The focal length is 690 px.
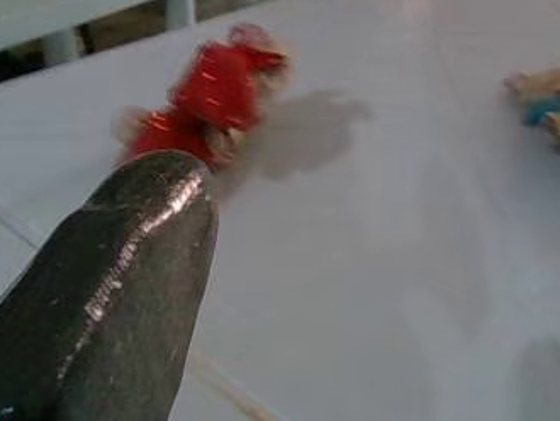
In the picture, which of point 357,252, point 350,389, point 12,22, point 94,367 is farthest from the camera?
point 12,22

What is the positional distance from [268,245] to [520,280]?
3.54 inches

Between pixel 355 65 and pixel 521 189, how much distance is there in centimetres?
13.0

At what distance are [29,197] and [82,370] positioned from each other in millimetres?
213

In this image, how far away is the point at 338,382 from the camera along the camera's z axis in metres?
0.206

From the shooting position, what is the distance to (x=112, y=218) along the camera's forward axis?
0.082 meters

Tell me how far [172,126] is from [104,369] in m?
0.201

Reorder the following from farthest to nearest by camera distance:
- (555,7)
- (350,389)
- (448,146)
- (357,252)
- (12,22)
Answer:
(12,22), (555,7), (448,146), (357,252), (350,389)

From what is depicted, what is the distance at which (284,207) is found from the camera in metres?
0.270

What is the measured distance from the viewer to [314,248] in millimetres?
252

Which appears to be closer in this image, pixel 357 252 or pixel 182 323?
pixel 182 323

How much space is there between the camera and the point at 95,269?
0.073m

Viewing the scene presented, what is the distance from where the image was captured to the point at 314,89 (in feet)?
1.145

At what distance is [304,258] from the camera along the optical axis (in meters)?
0.247

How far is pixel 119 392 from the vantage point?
7.2 centimetres

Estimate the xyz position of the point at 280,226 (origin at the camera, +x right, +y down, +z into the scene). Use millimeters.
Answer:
(1, 6, 261)

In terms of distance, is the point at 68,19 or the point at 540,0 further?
the point at 68,19

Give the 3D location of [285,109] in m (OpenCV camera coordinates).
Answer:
(0.003, -0.048, 0.331)

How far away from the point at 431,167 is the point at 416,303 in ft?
0.275

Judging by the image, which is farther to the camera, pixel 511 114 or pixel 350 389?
pixel 511 114

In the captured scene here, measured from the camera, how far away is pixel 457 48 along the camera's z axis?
1.319 ft

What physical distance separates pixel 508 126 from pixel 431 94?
45mm

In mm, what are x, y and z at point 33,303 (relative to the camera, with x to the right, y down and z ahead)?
(-23, 8, 71)
